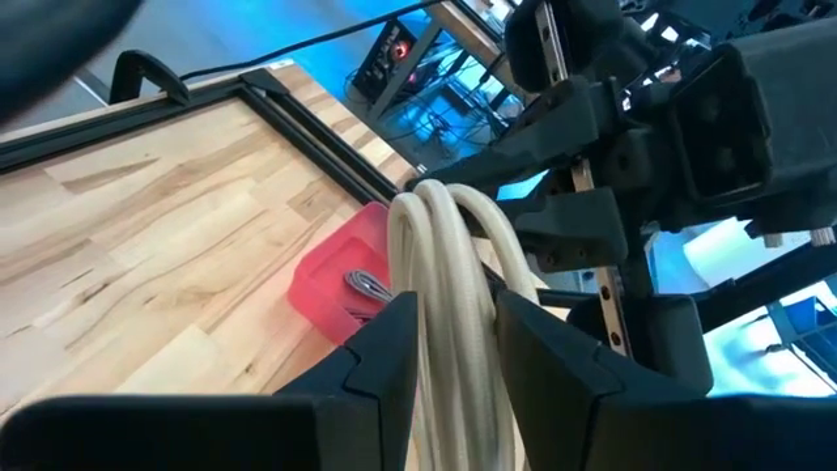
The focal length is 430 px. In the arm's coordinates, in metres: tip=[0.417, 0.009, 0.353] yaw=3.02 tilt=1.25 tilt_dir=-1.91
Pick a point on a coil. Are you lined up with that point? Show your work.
Coil: at (445, 236)
Spot straight below the gripper: (460, 313)
Error right in the image ≈ -0.008 m
Error up in the image ≈ 0.019 m
Image right, in the arm's axes = (cos(yaw), sin(yaw)) = (cos(3.02), sin(3.02)) = (-0.993, 0.121)
Image up, in the arm's axes = (-sin(yaw), cos(yaw)) = (-0.121, -0.993)
Move = error right × image right + error up × image up = -0.008 × (-0.993, 0.121) + 0.019 × (-0.121, -0.993) = (0.006, -0.020) m
Goal = tip + move = (0.417, 0.009) + (0.006, -0.020) = (0.423, -0.011) m
Distance to move = √(0.006² + (-0.020)²) = 0.021 m
Lined up (within 0.02 m)? 0.021 ≥ 0.02, so no
